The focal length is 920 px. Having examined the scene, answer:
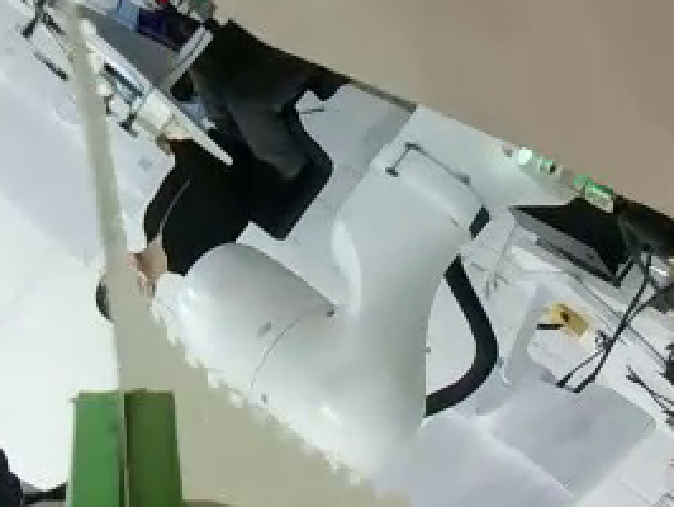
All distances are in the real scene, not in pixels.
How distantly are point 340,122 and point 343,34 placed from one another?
2.70 meters

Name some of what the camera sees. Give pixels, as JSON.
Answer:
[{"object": "sheet", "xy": [87, 140]}]

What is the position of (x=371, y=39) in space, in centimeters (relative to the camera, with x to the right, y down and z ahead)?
(2.4, -14.1, 59.9)

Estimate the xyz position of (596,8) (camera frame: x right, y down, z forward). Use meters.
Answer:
(0.108, -0.098, 0.360)

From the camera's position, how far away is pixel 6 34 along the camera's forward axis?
8.132 ft

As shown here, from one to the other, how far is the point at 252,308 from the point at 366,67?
229 millimetres

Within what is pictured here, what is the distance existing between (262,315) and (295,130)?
2139mm

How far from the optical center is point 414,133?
2.545 ft

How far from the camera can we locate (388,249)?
0.77m

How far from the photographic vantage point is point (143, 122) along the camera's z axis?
90.83 inches

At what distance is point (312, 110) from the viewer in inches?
124.45

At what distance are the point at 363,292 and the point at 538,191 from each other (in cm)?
18.1

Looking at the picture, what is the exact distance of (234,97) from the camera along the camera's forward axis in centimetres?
271.3

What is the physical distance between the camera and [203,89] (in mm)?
2650

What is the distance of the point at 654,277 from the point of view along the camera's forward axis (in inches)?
39.42
